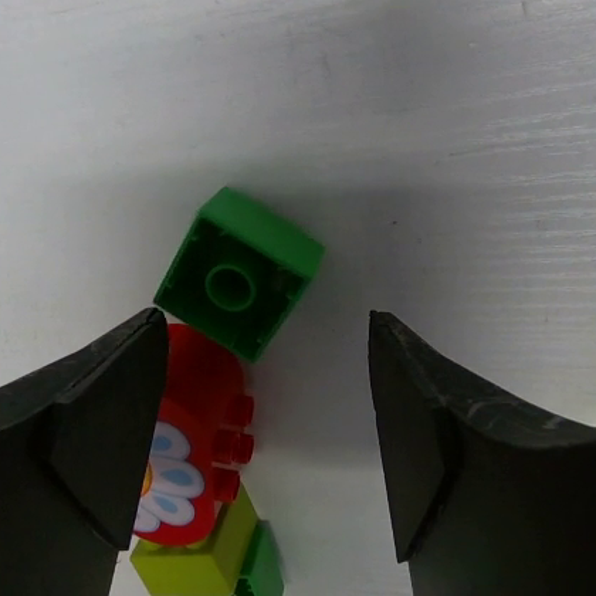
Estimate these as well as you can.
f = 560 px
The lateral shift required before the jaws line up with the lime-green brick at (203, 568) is 2.1 centimeters left.
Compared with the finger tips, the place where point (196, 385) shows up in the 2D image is lower.
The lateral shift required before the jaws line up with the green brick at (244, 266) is 0.5 centimeters left.
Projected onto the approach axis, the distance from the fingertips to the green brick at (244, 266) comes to 0.8 centimeters.
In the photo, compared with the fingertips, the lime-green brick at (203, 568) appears lower.
